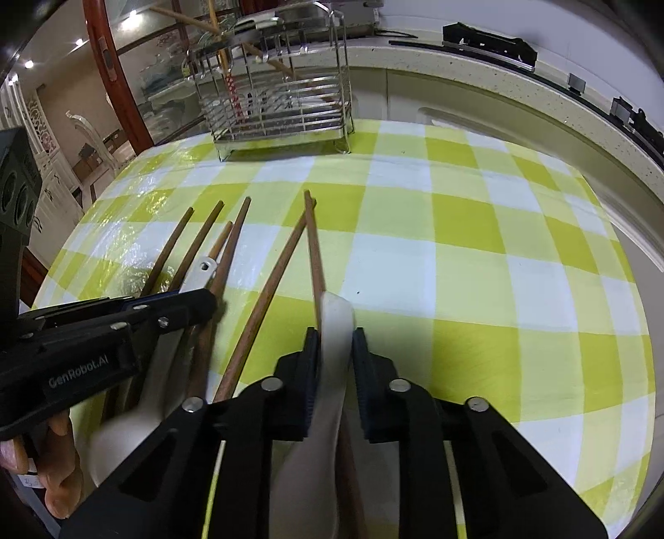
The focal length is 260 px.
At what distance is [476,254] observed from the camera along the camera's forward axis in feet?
0.515

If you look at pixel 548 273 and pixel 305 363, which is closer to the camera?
pixel 305 363

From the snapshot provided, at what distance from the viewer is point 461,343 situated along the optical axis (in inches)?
4.91

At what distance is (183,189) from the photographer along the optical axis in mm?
249

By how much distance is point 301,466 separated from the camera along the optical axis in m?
0.094

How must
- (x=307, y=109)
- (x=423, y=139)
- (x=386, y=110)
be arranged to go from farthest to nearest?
(x=386, y=110), (x=423, y=139), (x=307, y=109)

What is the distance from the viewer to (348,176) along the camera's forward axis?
219mm

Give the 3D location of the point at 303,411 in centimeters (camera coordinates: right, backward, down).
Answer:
(-0.9, -6.9, 4.1)

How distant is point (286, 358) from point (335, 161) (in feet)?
0.671

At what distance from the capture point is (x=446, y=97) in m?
0.303

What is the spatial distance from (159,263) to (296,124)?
0.178 metres

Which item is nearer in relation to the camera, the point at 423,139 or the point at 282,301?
the point at 282,301

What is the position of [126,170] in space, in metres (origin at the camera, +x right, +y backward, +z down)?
(-0.418, -0.356, -0.209)

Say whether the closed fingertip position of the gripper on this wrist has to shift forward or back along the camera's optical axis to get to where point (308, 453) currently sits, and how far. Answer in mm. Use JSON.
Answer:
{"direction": "back", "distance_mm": 32}

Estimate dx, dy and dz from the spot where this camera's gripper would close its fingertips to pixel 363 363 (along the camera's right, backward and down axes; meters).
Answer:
(0.010, 0.035, -0.002)

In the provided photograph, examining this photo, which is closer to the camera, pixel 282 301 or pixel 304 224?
pixel 282 301

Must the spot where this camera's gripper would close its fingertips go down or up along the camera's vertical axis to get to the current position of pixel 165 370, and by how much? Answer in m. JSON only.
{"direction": "down", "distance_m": 0.023}

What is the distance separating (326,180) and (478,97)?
287 millimetres

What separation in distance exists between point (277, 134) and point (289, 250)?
0.441 feet

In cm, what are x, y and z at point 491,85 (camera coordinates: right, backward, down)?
(21.4, -22.5, -25.6)

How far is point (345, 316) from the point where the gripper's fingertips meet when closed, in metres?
0.017

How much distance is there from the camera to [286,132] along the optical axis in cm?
22.2

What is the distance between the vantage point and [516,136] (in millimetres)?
274

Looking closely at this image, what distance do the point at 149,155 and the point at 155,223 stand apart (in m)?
0.290

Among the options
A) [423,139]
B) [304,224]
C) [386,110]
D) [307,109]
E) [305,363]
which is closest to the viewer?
[305,363]

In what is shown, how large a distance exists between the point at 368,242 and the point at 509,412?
0.139 m

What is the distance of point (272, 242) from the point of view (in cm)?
18.1
